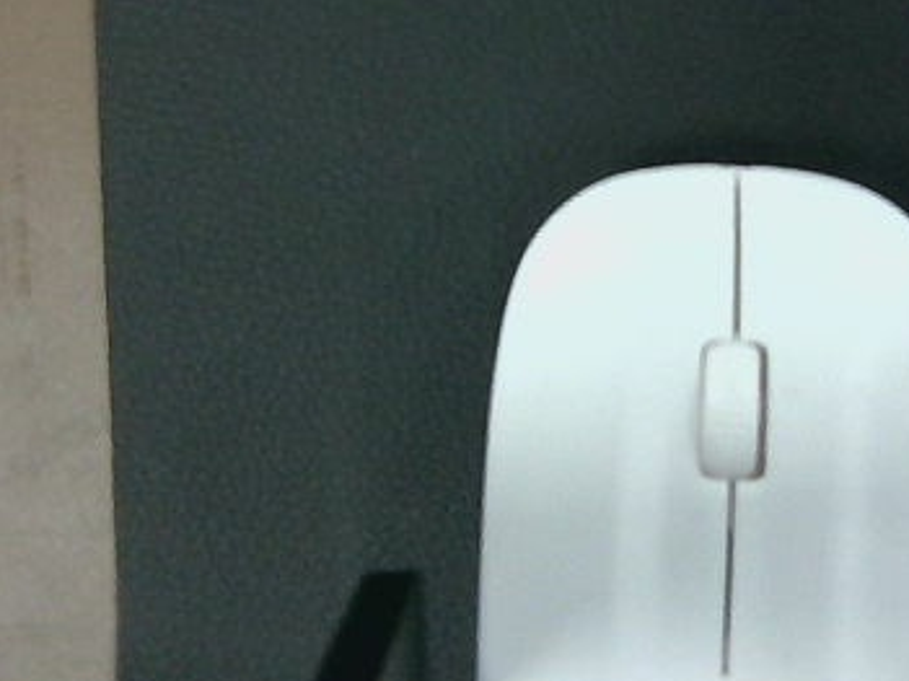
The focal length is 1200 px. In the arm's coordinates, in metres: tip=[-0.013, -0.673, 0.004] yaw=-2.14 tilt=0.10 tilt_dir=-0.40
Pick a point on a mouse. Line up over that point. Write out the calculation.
Mouse: at (729, 532)
Spot straight below the gripper: (705, 614)
Error right in the image ≈ 0.002 m
Error up in the image ≈ 0.017 m
Image right, in the arm's axes = (cos(yaw), sin(yaw)) = (cos(-2.14), sin(-2.14)) = (-0.539, -0.842)
Image up, in the arm's axes = (-sin(yaw), cos(yaw)) = (0.842, -0.539)
Move = error right × image right + error up × image up = 0.002 × (-0.539, -0.842) + 0.017 × (0.842, -0.539) = (0.013, -0.011) m
Target = tip + move = (-0.013, -0.673) + (0.013, -0.011) = (0.000, -0.684) m
Distance to move = √(0.013² + (-0.011)²) = 0.017 m
Lined up already (within 0.02 m)? 0.017 < 0.02, so yes
